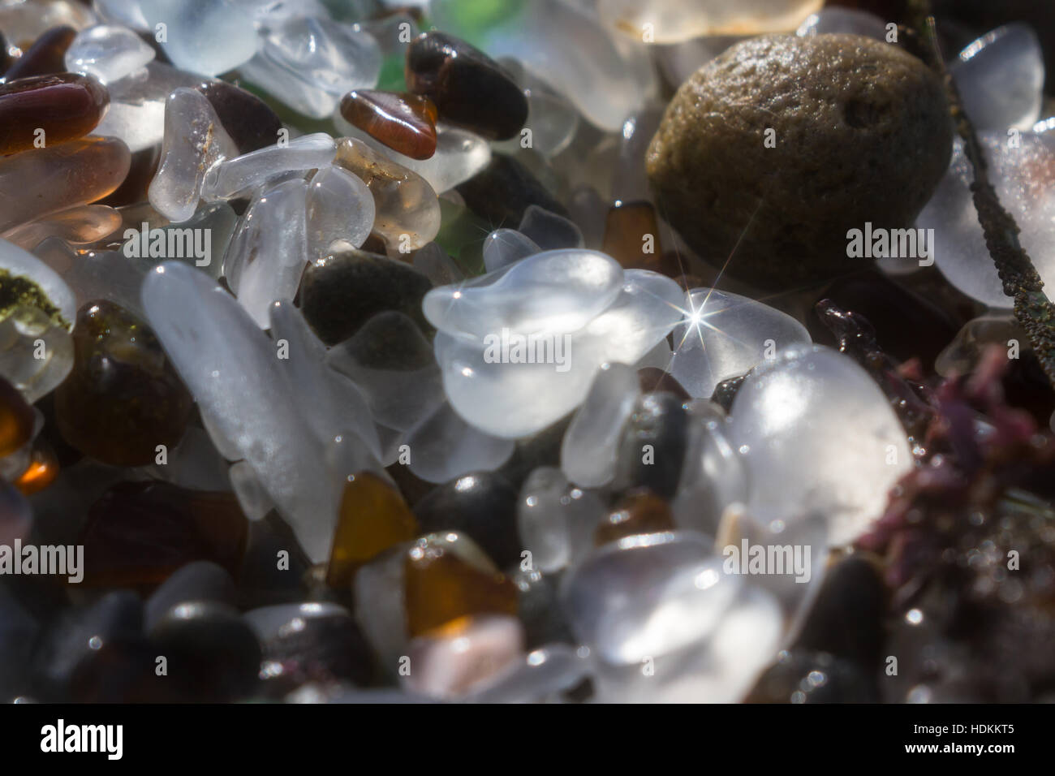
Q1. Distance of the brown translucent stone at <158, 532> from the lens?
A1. 76 millimeters

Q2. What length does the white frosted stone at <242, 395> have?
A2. 21 millimeters

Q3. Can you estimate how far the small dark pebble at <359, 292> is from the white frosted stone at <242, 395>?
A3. 11 millimeters

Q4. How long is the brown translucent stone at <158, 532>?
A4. 11 millimeters

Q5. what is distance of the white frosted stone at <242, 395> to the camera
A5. 77 millimeters

